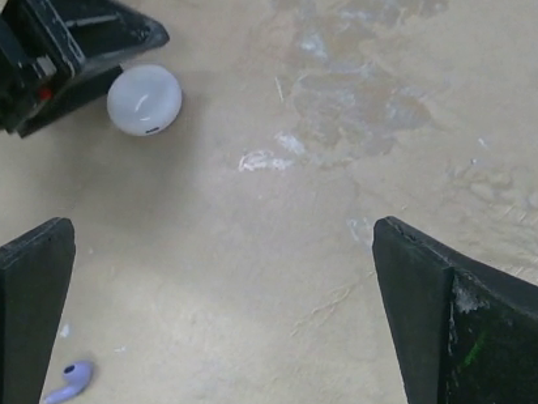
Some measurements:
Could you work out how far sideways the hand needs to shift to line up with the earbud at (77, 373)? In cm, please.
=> Roughly 7.9cm left for the earbud at (77, 373).
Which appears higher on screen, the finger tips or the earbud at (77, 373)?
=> In the 2D image, the finger tips appear higher than the earbud at (77, 373).
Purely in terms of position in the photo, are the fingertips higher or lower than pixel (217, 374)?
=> In the photo, the fingertips appear higher than pixel (217, 374).
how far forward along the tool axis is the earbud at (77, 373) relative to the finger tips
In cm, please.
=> That'd be 0.7cm.
